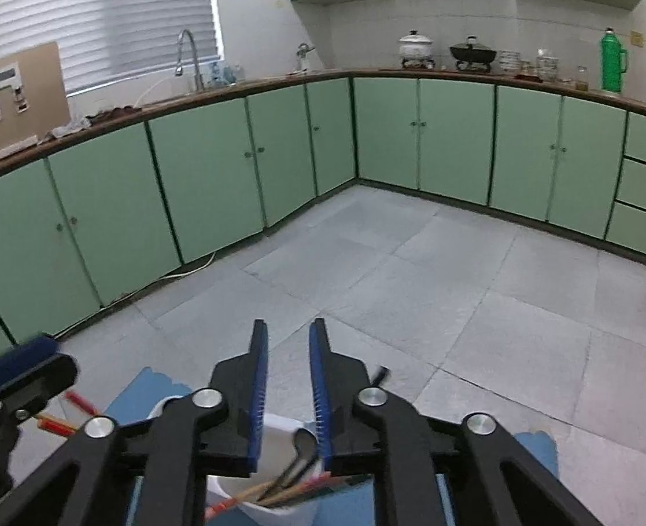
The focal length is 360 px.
- How far is the spoon seen at <301, 449> from me, looking through this camera (cm)? Just the number.
= 24.8
- From this vantage point, how far off is point <351, 523> (cm)? Just the number.
= 28.3
- Which one is closer up, point <253, 455> or point <0, 351>?
= point <253, 455>
